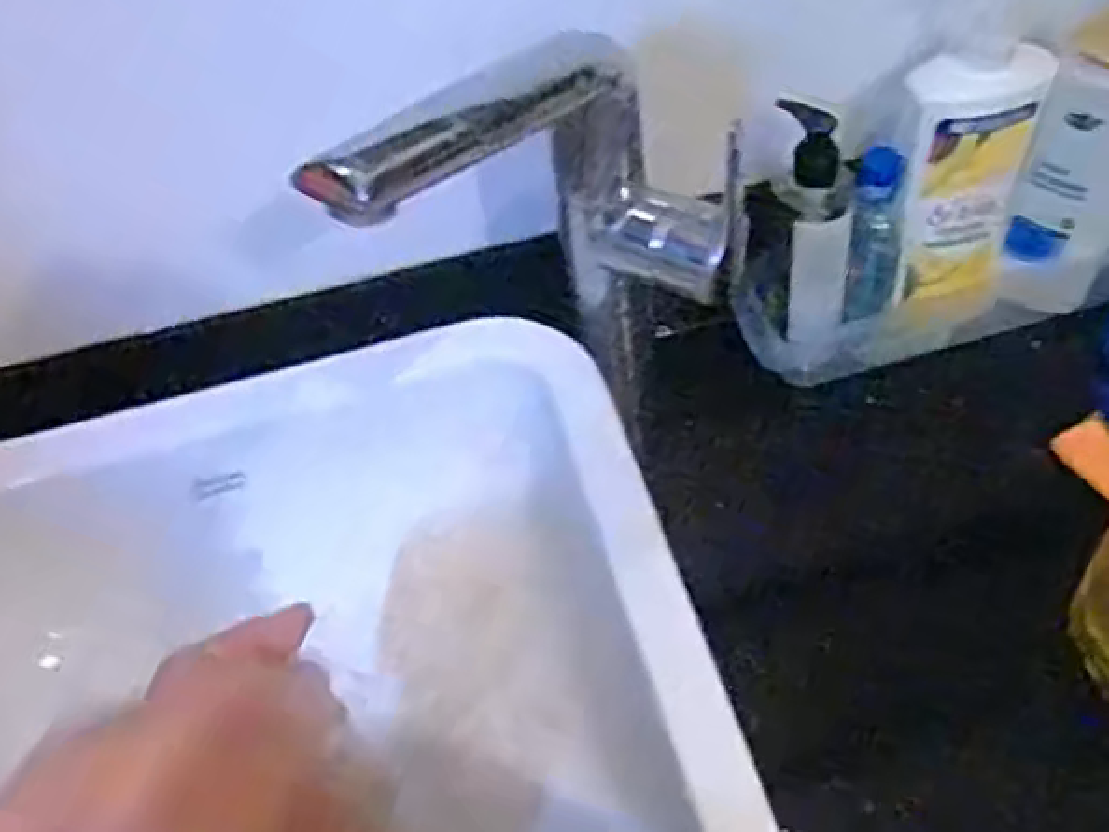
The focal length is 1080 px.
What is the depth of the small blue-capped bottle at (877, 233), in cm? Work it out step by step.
Endpoints: (879, 145), (865, 318)
Physical span ≈ 10.8 cm
Span in the image = sqrt((879 - 865)^2 + (318 - 145)^2) = 174 px
Distance = focal length * physical span / span in the image = 1080 * 10.8 / 174 = 67.0 cm
